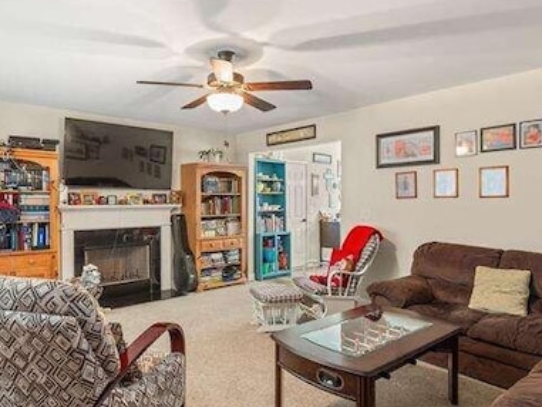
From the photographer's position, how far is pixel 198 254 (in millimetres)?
5934

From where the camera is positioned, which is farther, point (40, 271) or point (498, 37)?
point (40, 271)

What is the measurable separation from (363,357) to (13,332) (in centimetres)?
162

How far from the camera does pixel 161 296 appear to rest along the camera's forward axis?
5485 mm

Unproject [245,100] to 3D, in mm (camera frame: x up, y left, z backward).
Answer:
(842, 218, -3399)

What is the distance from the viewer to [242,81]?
3211 mm

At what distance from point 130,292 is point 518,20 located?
5087 millimetres

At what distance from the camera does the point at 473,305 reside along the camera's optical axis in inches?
134

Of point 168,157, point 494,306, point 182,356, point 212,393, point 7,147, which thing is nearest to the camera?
point 182,356

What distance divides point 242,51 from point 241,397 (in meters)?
2.44

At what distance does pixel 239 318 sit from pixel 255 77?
8.36ft

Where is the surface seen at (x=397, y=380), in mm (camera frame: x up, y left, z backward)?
(-1280, -905, -2983)

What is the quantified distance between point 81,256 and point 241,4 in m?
3.93

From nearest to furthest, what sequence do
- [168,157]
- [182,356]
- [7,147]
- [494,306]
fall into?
[182,356] < [494,306] < [7,147] < [168,157]

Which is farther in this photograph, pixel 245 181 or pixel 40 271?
pixel 245 181

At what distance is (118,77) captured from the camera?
3.68 metres

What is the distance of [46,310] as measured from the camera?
1.47m

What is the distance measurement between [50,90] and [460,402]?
4.44m

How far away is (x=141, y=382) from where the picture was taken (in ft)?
6.29

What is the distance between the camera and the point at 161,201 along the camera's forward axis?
231 inches

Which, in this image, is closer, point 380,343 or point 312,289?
point 380,343

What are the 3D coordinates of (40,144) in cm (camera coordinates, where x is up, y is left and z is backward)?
(66, 259, -452)

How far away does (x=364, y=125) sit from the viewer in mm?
4999
